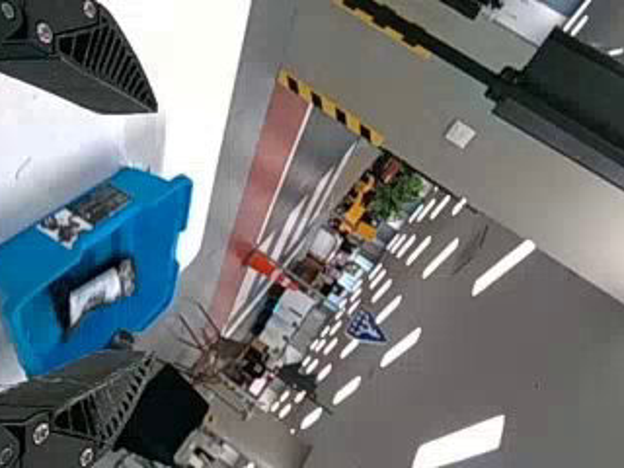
**Question:** In terms of distance to the camera, which is greater: the spot at pixel (32, 258) or the spot at pixel (275, 361)?
**Answer:** spot at pixel (275, 361)

**Question:** What distance is the spot at pixel (260, 324) from the camera at in feet?
**Answer:** 29.7

**Question:** From the camera, how far is the spot at pixel (275, 205) in feet?
**Answer:** 16.0

**Question:** Depth of the spot at pixel (2, 332) from the viewer in feet?
**Answer:** 1.6

